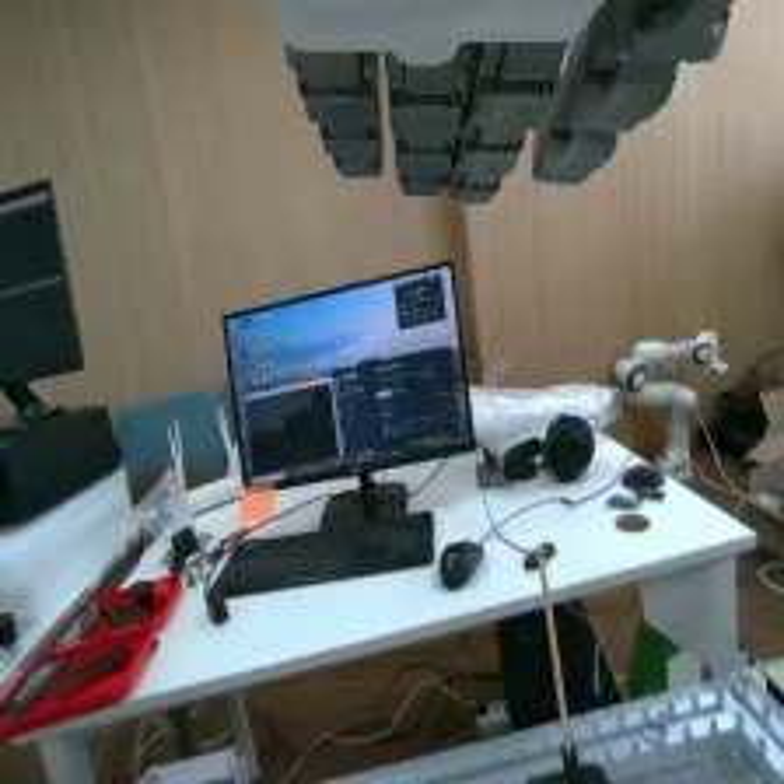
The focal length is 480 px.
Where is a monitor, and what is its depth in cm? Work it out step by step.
Position in the image: (362, 379)
Edge pixels: (232, 393), (464, 360)
Apparent span = √((464 - 232)² + (393 - 360)²) = 234 px
Physical span ≈ 52.7 cm
Distance from the camera = focal length · physical span / apparent span = 480 · 52.7 / 234 = 108.1 cm
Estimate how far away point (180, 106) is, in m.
2.481
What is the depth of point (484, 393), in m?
1.163
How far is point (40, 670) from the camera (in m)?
0.780
